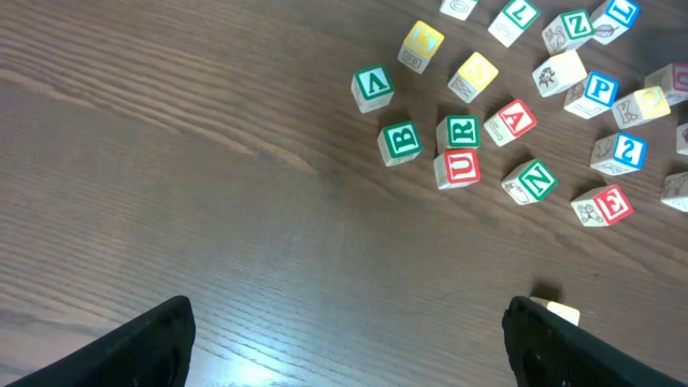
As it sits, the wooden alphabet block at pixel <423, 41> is 3.1 centimeters tall.
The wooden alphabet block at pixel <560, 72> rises 3.1 centimeters from the table.
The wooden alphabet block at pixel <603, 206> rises 3.1 centimeters from the table.
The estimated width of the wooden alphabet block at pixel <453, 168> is 4.0 centimeters.
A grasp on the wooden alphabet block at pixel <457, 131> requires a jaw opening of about 3.8 centimeters.
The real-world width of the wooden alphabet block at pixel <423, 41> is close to 3.0 centimeters.
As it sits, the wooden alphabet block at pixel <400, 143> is 3.1 centimeters tall.
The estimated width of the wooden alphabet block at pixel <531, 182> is 3.9 centimeters.
